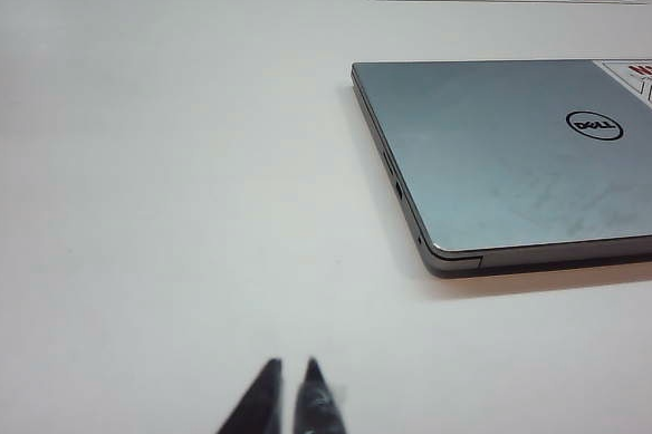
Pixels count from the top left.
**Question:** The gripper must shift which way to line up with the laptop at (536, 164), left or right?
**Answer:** right

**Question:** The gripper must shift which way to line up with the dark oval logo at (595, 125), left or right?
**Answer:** right

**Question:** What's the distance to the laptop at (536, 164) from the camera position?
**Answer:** about 0.333 m

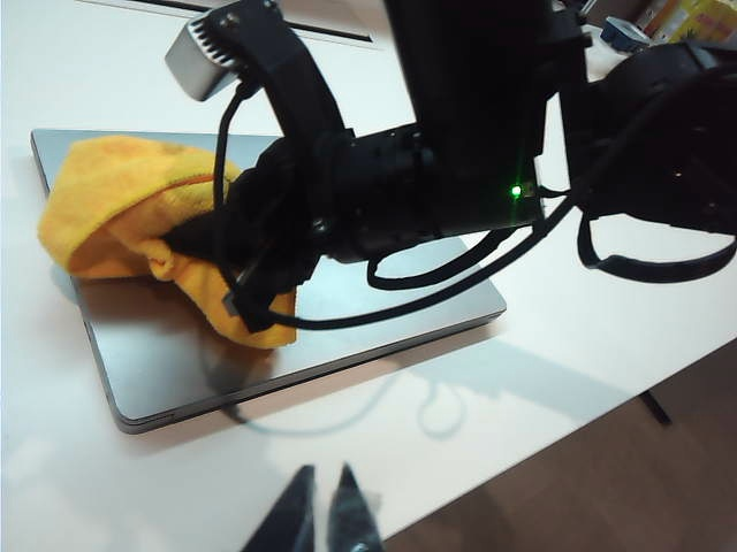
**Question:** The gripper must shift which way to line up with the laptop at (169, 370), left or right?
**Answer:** left

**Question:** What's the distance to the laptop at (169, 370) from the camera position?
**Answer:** about 0.297 m

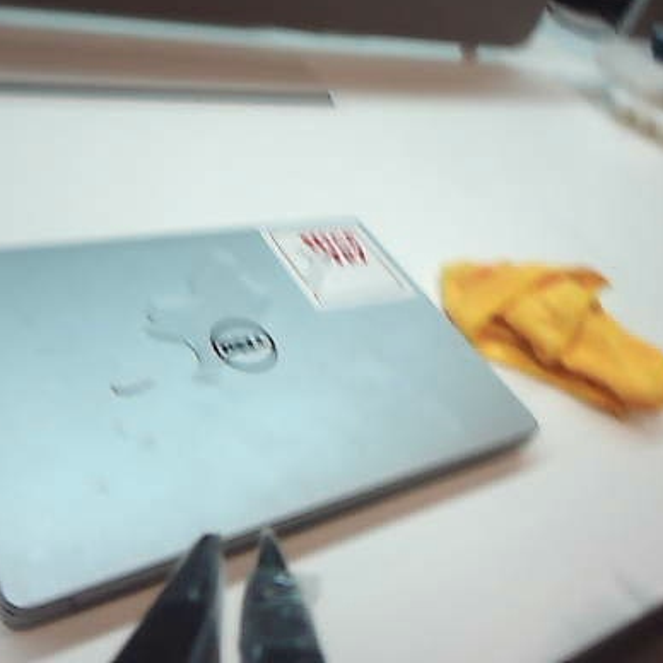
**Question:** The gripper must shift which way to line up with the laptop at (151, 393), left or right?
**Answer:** left

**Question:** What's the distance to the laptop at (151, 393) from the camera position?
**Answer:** about 0.414 m

